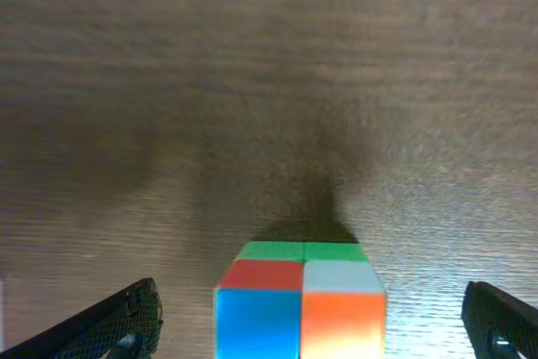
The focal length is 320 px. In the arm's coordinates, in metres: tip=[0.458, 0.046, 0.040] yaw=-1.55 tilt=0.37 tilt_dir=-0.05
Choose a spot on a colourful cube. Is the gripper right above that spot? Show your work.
Colourful cube: pixel (301, 295)
Going straight down, the gripper lands at: (314, 297)
Gap right in the picture ≈ -0.004 m
Gap up in the picture ≈ 0.001 m
Picture right, in the arm's axes = (cos(yaw), sin(yaw)) = (cos(-1.55), sin(-1.55)) = (0.021, -1.000)
Picture up, in the arm's axes = (-sin(yaw), cos(yaw)) = (1.000, 0.021)
Move = gap right × picture right + gap up × picture up = -0.004 × (0.021, -1.000) + 0.001 × (1.000, 0.021) = (0.001, 0.004) m
Target = tip + move = (0.458, 0.046) + (0.001, 0.004) = (0.459, 0.050) m
Distance to move = √(0.001² + 0.004²) = 0.004 m
Lined up (within 0.02 m)? 0.004 < 0.02, so yes
